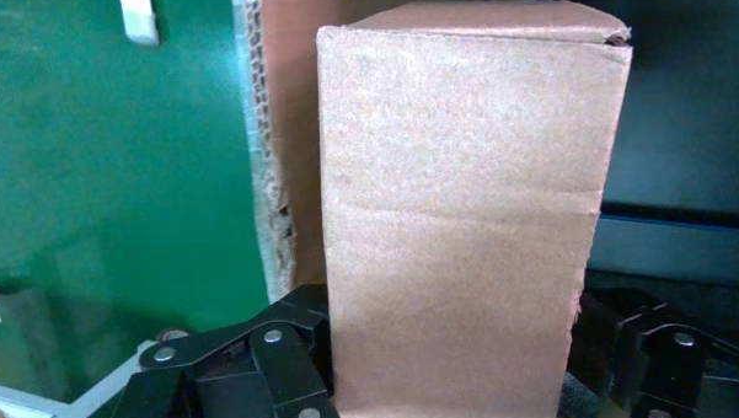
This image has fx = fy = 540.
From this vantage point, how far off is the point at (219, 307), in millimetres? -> 1252 mm
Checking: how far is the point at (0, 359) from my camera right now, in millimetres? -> 1717 mm
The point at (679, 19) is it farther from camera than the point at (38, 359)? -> nope
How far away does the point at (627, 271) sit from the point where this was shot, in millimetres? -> 360 mm
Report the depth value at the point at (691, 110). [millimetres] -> 329 mm
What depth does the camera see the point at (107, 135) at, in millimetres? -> 1136 mm
